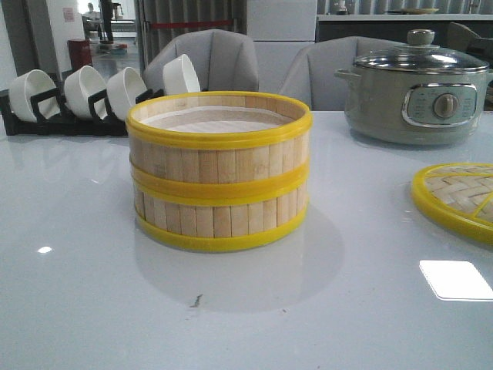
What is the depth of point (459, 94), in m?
0.626
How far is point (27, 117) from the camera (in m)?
0.763
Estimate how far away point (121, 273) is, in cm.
37.6
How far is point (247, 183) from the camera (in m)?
0.379
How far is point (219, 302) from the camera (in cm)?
33.9
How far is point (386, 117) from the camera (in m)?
0.670
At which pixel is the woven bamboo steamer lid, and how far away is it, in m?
(459, 196), 0.456 m
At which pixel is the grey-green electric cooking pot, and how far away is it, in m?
(393, 108), 0.659 m
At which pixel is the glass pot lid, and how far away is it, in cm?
(420, 53), 69.9 cm
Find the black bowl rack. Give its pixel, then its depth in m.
(50, 118), 0.843 m
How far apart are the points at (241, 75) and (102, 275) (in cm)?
122.0
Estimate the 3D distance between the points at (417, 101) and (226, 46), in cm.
107.3
